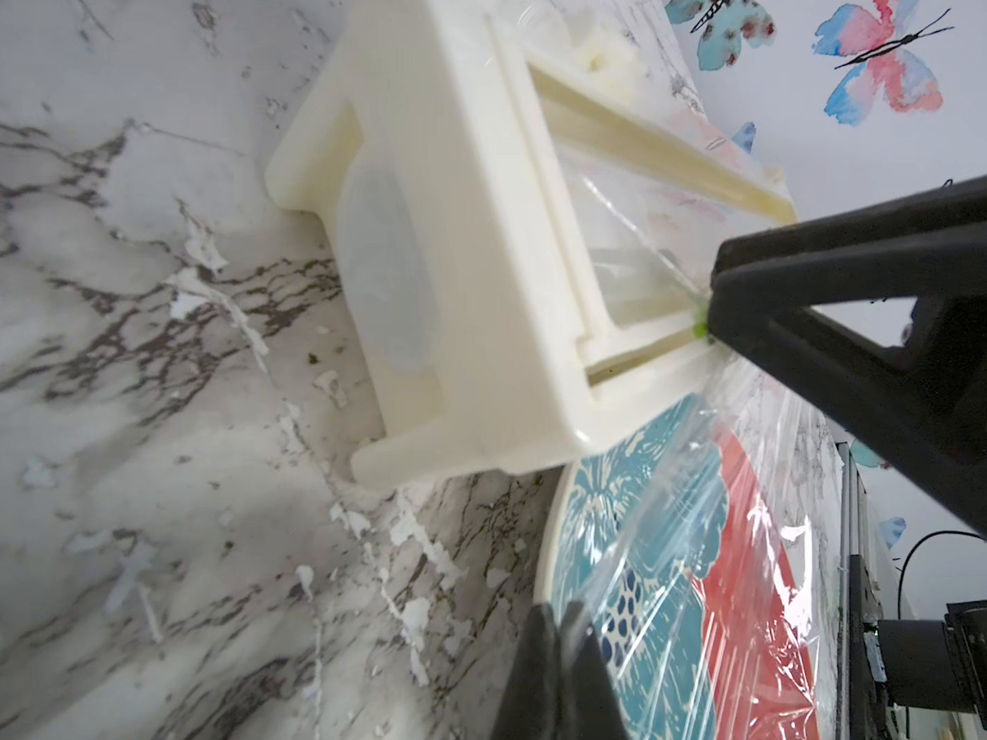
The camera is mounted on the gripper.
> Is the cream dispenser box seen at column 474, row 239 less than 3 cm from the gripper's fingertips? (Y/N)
N.
